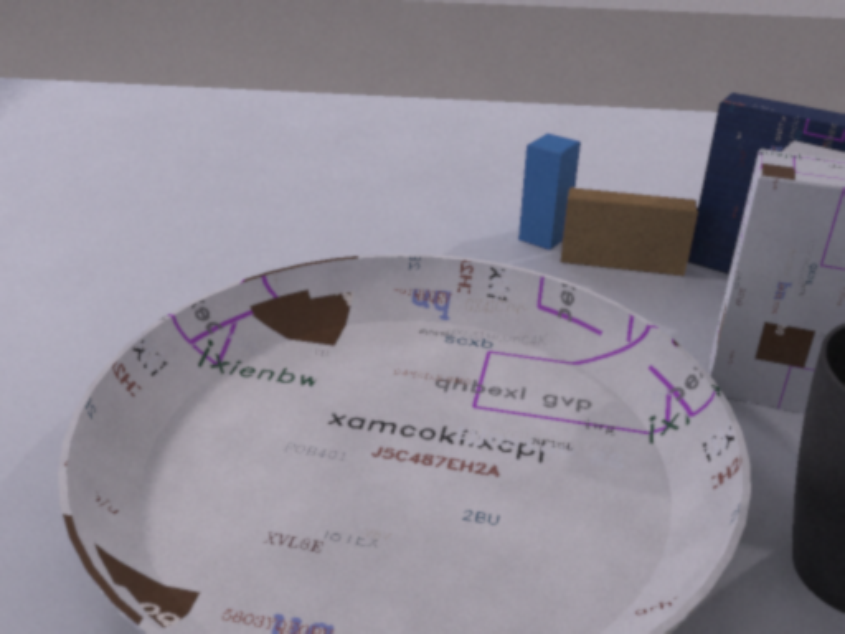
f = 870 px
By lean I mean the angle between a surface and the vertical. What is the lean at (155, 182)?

Approx. 90°

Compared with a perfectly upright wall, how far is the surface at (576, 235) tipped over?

Approx. 0°

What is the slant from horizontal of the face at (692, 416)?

Approx. 50°

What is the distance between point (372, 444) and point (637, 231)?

Approx. 20.3 cm

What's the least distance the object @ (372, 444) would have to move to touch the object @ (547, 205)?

Approx. 8.1 cm

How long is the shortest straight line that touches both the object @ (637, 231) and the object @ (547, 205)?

Approx. 0.5 cm

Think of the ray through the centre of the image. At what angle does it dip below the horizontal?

Approx. 32°

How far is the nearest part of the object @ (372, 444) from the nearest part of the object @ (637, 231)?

Approx. 7.0 cm

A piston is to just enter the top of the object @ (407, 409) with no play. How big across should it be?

Approx. 23.1 cm

